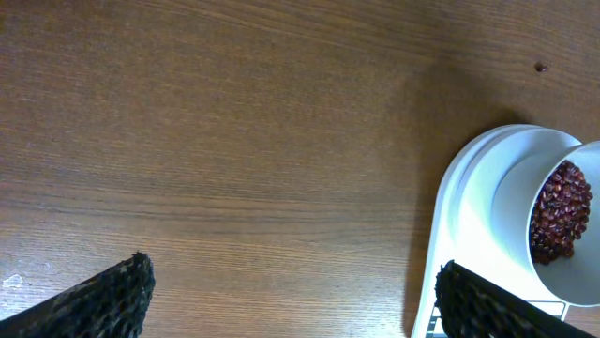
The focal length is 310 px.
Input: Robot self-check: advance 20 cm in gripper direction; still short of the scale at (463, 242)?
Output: Nope
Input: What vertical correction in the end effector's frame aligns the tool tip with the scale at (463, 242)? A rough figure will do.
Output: Move 10 cm down.
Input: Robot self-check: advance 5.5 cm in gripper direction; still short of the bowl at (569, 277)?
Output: Yep
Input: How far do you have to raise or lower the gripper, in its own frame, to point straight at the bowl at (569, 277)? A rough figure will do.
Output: You'd move 11 cm down.
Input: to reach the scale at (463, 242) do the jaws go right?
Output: Yep
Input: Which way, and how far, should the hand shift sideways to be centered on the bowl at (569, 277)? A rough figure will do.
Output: It comes to 22 cm right.
